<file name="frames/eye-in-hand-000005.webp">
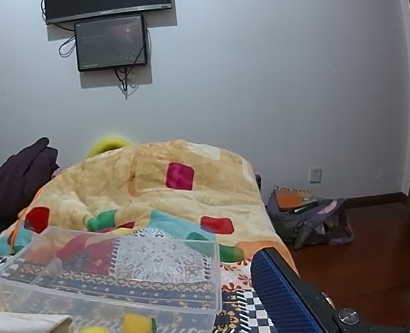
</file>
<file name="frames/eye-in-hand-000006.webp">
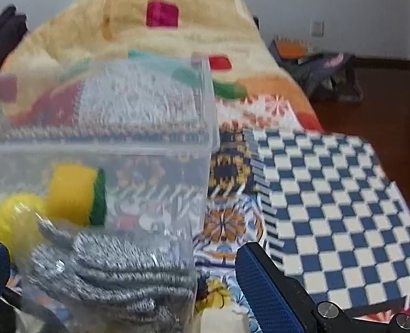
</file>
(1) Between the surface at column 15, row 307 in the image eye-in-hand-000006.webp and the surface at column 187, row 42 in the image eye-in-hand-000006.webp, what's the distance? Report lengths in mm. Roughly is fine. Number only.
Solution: 662
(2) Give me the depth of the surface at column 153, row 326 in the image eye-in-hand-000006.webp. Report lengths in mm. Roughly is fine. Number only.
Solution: 119
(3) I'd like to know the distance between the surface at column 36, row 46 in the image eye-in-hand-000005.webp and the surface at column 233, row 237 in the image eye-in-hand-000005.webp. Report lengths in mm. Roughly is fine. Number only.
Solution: 1596
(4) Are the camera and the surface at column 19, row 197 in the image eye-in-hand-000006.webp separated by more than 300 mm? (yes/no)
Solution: No
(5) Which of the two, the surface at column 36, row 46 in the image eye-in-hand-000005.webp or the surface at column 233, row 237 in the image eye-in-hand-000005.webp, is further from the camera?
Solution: surface at column 36, row 46 in the image eye-in-hand-000005.webp
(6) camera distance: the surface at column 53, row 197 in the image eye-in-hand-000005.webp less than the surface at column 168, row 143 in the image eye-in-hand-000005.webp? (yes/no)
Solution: Yes
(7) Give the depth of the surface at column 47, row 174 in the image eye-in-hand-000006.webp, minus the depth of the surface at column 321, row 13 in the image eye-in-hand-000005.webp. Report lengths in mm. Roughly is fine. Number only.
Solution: -1498
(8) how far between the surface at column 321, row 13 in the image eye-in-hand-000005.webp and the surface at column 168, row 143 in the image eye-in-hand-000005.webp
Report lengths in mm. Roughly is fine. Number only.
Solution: 1390
